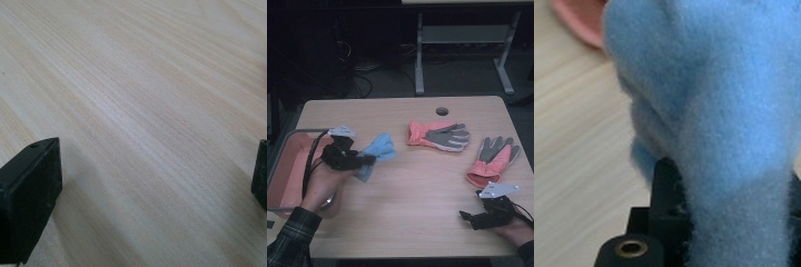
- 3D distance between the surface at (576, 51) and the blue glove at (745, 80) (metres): 0.234
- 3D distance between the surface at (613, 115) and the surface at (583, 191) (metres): 0.059
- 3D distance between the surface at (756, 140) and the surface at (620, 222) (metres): 0.166
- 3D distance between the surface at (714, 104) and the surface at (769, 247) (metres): 0.031
